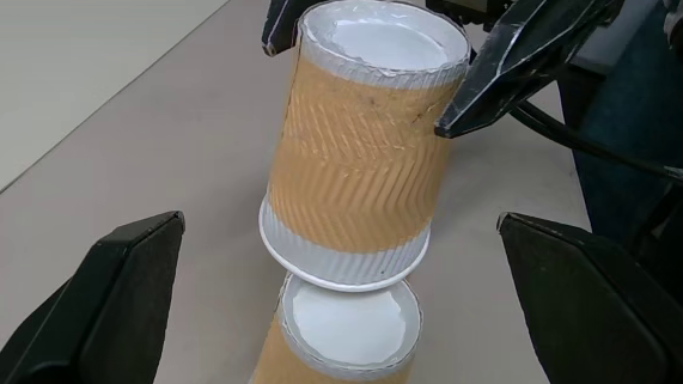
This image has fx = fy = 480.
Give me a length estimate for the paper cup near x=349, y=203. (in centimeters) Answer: 9.7
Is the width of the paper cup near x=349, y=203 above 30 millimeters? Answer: Yep.
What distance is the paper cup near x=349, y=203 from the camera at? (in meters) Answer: 0.151
